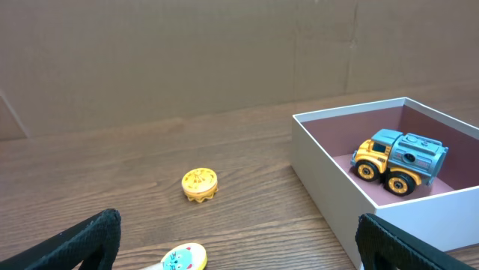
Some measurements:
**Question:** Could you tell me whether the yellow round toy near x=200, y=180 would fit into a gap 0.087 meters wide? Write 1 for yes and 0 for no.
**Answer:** 1

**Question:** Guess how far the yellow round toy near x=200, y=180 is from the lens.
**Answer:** approximately 0.348 meters

